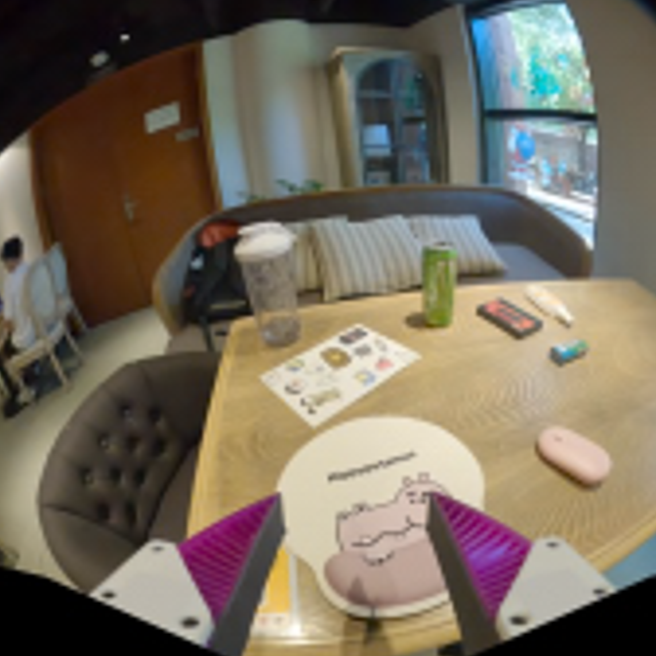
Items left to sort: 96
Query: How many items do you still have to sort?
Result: 96 items
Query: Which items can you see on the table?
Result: Mouse pad, pink mouse, green can, lidded cup, sticker sheet, a few small items
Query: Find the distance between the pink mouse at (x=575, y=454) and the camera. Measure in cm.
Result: ~29.6 cm.
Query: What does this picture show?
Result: Your gripper is reaching over a wooden table with a hippo mouse pad and several small items on it, with a cushioned sofa behind.
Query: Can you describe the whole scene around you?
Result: You are at a wooden table holding a mouse pad, a pink mouse, a green can, a clear cup with a white lid and a sheet of pictures. A dark tufted chair stands to the left, and a curved sofa with striped cushions is on the far side. Behind them are a brown door, a cabinet and a window, and a person is sitting at the far left.
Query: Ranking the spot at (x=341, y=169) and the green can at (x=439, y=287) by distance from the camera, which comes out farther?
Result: The spot at (x=341, y=169).
